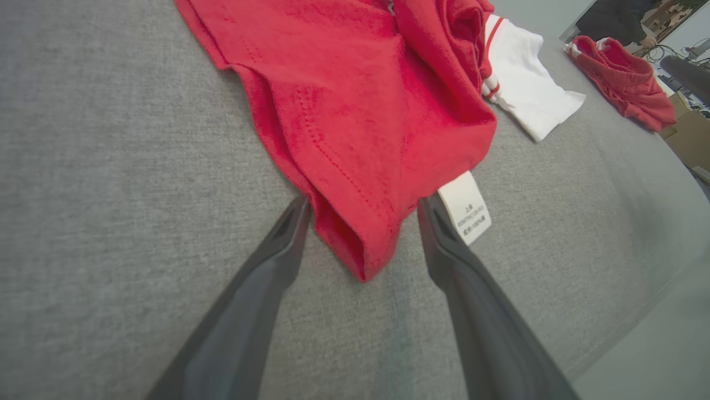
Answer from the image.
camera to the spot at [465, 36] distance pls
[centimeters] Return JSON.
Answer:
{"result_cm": 15.8}
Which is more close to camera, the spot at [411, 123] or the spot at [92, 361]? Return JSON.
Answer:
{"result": "spot at [92, 361]"}
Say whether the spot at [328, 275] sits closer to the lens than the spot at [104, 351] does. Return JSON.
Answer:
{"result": false}
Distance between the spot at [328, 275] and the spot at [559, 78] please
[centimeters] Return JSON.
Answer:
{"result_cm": 35.2}
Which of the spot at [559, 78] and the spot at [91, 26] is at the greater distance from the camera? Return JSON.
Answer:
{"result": "spot at [559, 78]"}
